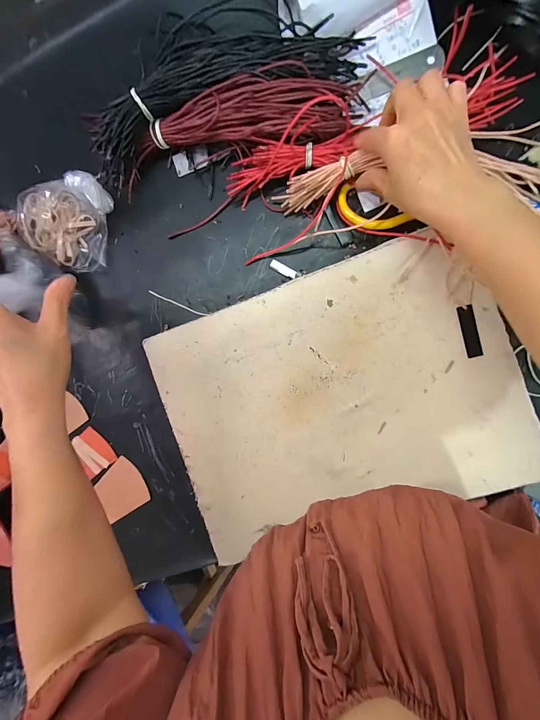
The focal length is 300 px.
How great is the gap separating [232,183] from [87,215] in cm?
18.5

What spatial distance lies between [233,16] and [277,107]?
0.372 feet

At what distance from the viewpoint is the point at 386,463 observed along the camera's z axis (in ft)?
1.13

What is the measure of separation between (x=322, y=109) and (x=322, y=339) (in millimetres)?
251

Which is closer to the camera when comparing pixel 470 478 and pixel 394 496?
pixel 394 496

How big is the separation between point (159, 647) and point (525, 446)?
0.40 m

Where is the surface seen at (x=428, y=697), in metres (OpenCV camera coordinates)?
(0.077, 0.164, 0.147)

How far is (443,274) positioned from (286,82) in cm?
26.8

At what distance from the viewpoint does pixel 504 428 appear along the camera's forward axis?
13.03 inches

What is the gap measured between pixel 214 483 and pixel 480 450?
0.31 meters

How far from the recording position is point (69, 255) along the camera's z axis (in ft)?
1.26

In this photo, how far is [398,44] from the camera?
340mm

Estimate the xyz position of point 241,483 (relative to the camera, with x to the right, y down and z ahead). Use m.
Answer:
(-0.035, 0.151, 0.369)

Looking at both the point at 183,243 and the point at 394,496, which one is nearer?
the point at 394,496

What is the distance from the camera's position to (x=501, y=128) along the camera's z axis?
34.8 centimetres

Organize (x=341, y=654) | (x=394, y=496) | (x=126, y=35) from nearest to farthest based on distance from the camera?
(x=341, y=654) < (x=394, y=496) < (x=126, y=35)

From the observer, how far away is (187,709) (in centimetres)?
19.3

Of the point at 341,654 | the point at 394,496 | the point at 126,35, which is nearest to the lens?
the point at 341,654

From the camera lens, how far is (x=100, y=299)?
1.332 ft

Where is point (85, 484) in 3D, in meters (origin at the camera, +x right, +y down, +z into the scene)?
(-0.167, 0.112, 0.273)

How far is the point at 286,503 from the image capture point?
36.0 centimetres

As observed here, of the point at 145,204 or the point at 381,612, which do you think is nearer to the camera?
the point at 381,612

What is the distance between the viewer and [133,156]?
1.209 ft
